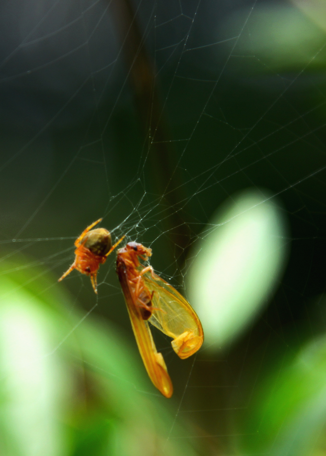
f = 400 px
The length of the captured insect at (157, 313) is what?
1.3 cm
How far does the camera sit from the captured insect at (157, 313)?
3.4 cm
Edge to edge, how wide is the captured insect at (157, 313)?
0.5 cm
